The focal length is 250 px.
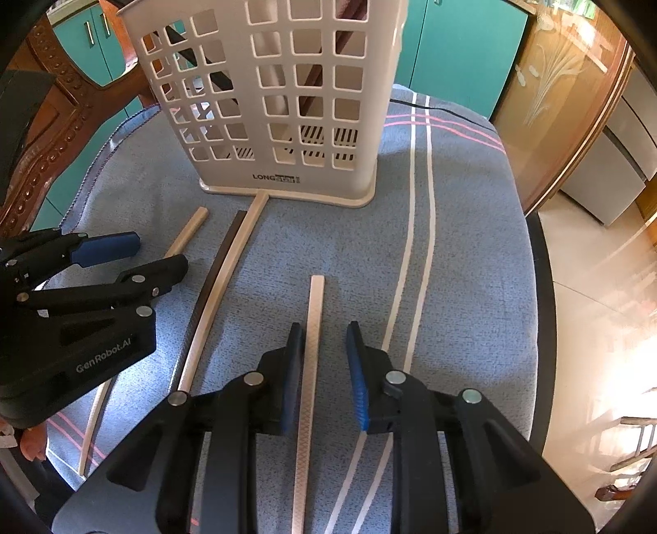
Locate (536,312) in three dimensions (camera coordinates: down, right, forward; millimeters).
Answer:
(28, 133, 117)

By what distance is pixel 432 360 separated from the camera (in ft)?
0.39

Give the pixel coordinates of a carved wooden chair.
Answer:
[62, 123]

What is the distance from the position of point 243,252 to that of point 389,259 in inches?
3.48

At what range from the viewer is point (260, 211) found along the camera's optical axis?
16.1 cm

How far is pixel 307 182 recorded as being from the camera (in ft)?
0.52

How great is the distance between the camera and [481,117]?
205 mm

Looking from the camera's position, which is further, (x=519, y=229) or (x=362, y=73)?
(x=519, y=229)

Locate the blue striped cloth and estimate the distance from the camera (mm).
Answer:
(472, 247), 140 mm

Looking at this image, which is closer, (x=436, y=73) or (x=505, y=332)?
(x=505, y=332)

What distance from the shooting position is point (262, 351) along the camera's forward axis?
0.405ft

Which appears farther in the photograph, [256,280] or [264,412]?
[256,280]

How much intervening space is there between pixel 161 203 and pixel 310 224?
12.5cm

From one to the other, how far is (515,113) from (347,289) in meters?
1.12

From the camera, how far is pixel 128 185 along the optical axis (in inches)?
6.69

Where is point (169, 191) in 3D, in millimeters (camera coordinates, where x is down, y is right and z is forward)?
(-63, -128, 172)

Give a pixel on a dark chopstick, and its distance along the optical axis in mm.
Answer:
(222, 255), 146 mm

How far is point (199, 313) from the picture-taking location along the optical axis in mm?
130

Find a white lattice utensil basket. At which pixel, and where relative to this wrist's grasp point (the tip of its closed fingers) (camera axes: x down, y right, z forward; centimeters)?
(230,179), offset (-10.0, -6.9, 3.5)

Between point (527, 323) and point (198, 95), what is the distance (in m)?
0.23

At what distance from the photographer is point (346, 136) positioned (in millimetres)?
123
